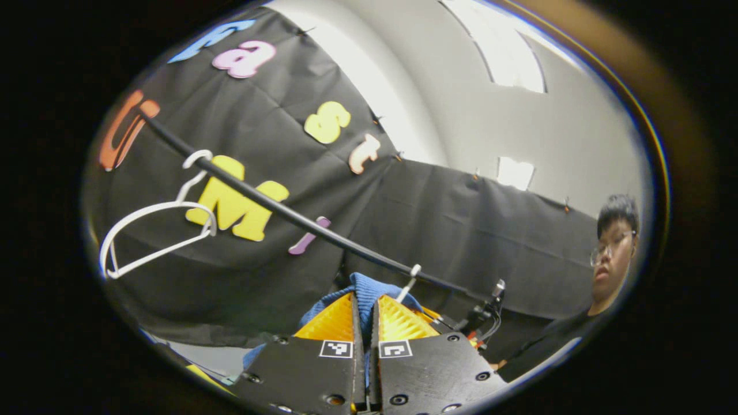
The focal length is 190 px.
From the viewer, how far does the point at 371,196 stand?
3.642 feet

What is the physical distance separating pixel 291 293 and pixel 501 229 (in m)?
1.171

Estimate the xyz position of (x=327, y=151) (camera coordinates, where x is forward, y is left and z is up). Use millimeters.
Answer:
(780, 184, 310)

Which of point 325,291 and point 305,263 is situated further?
point 325,291

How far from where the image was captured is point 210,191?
45.1cm

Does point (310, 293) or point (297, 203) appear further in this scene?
point (310, 293)

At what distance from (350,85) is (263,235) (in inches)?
34.09

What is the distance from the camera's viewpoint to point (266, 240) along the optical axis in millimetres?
694

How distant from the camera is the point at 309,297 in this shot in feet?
3.389

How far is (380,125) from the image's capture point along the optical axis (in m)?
0.958

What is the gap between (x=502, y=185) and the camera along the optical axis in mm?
766

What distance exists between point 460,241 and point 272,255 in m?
0.863

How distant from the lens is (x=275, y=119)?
1.742ft

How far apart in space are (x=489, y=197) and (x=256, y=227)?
107.9 cm

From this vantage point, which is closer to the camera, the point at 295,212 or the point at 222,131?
the point at 295,212

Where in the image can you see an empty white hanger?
[149,231]

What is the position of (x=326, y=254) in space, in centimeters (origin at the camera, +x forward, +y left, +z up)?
(100.5, 23.4, -27.7)

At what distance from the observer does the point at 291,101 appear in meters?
0.535
